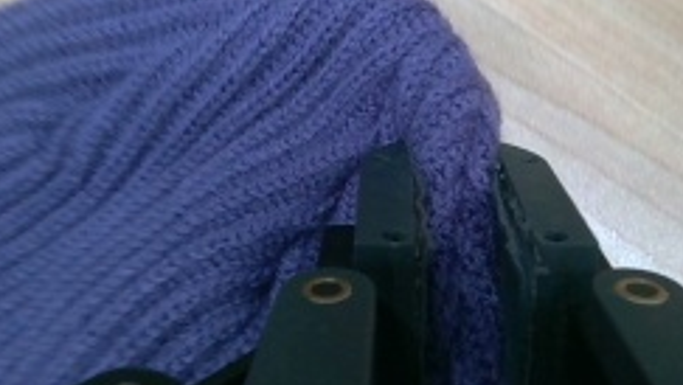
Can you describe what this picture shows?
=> A close-up of a dark gripper pinching a fold of purple ribbed knit fabric over a pale wood-grain surface.
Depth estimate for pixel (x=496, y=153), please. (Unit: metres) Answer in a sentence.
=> By my estimate, pixel (x=496, y=153) is 0.098 meters from the camera.
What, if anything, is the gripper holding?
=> The gripper has a fold of purple ribbed knit fabric between its fingers.
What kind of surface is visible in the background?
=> A light wood-grain surface
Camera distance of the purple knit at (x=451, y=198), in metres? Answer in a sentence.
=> Looking through the camera, the purple knit at (x=451, y=198) is about 0.093 meters away.
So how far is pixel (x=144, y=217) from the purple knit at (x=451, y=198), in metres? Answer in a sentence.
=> The segment joining pixel (x=144, y=217) and the purple knit at (x=451, y=198) has a length of 0.060 meters.
